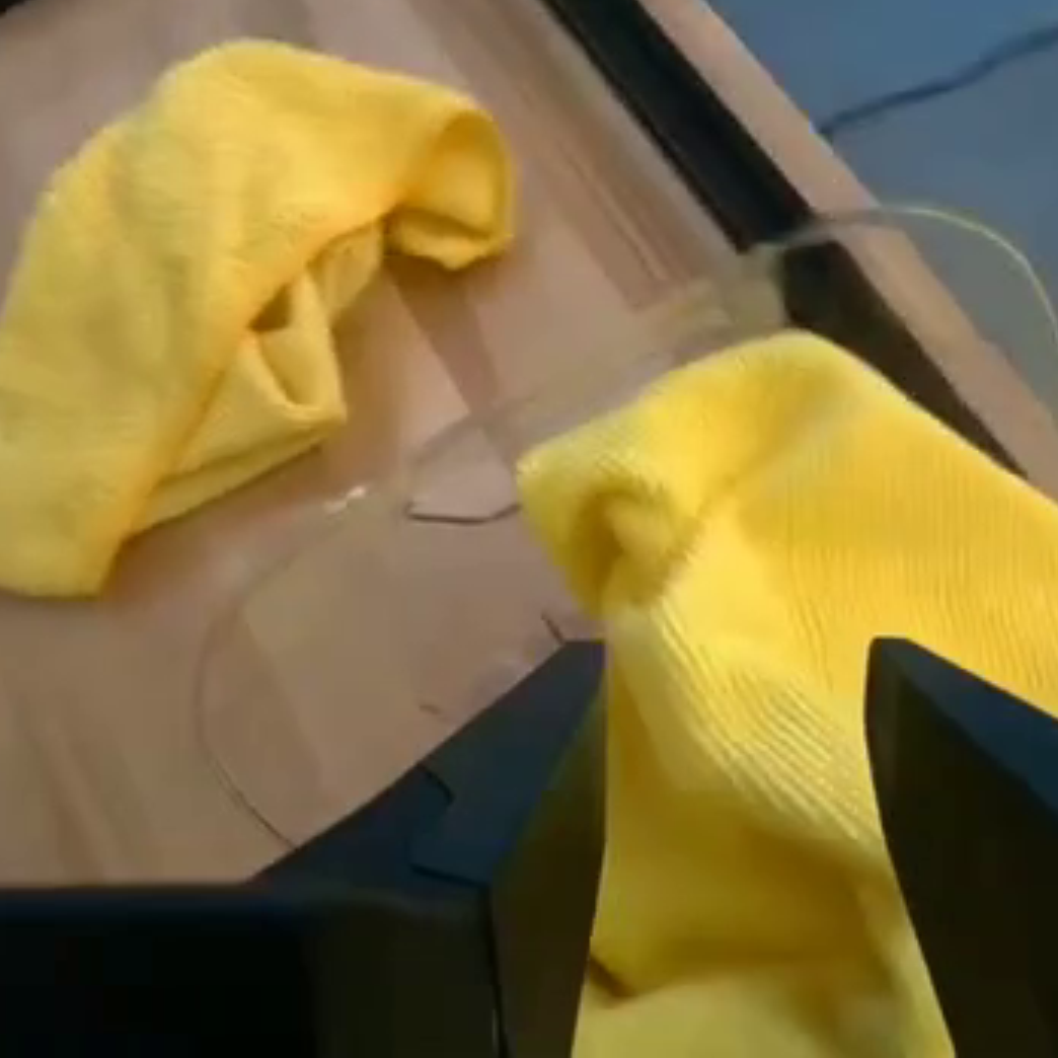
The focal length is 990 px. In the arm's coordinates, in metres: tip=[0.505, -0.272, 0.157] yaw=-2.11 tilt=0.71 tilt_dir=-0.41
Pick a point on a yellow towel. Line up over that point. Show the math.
Yellow towel: at (919, 542)
Going straight down, the gripper lands at: (746, 736)
Offset right in the picture: about 0.033 m
Offset up in the picture: about 0.038 m
Picture right, in the arm's axes = (cos(yaw), sin(yaw)) = (cos(-2.11), sin(-2.11)) = (-0.513, -0.858)
Picture up, in the arm's axes = (-sin(yaw), cos(yaw)) = (0.858, -0.513)
Move = offset right * picture right + offset up * picture up = 0.033 * (-0.513, -0.858) + 0.038 * (0.858, -0.513) = (0.016, -0.048) m
Goal = tip + move = (0.505, -0.272) + (0.016, -0.048) = (0.521, -0.320) m
Distance to move = sqrt(0.016^2 + (-0.048)^2) = 0.051 m
Lined up before moving (within 0.02 m)? 0.051 >= 0.02, so no
